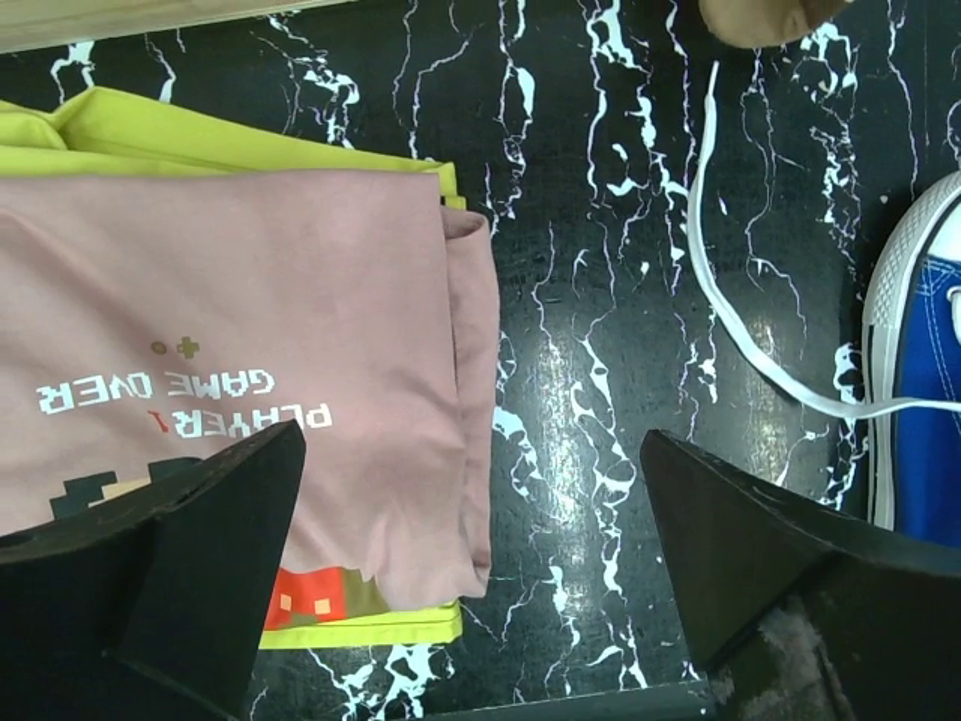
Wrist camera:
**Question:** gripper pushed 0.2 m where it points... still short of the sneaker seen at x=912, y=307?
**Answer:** no

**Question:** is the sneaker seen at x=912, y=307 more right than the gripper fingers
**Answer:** yes

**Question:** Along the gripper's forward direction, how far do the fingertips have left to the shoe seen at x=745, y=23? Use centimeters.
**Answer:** 22.1 cm

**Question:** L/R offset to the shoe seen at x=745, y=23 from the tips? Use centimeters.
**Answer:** right by 12.5 cm

